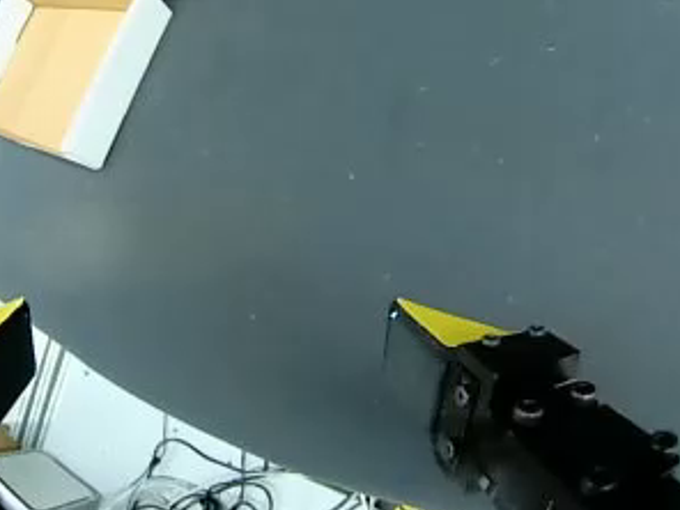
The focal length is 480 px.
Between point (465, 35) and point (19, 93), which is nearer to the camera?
point (465, 35)

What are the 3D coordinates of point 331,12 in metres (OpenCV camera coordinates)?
(0.000, -0.160, 0.295)

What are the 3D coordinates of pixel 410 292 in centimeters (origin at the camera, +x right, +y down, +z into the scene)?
(3.9, 2.1, 26.4)

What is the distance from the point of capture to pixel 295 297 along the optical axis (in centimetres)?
27.8

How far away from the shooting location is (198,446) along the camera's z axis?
38.26 inches

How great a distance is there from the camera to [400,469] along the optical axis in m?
0.252

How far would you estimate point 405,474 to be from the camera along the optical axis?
25.1cm

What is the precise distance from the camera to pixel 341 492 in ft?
2.966

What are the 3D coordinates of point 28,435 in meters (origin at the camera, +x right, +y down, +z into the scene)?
(-0.822, 0.571, 1.111)

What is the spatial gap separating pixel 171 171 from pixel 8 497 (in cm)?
98.1

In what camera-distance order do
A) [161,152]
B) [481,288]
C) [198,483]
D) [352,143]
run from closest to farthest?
1. [481,288]
2. [352,143]
3. [161,152]
4. [198,483]

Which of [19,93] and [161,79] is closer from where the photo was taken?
[161,79]

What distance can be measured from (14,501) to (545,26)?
119.0cm

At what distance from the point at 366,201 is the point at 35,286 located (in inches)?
10.14

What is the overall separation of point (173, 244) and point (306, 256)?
0.090m

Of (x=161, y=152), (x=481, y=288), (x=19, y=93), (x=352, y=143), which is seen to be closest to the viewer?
(x=481, y=288)

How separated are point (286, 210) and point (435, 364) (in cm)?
20.0

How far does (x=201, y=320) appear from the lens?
0.946 feet

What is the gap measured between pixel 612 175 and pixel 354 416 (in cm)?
19.3

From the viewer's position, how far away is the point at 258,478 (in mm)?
931

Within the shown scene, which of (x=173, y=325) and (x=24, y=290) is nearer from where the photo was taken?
(x=173, y=325)

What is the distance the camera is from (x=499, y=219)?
0.845 ft

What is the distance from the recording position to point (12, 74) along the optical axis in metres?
0.364
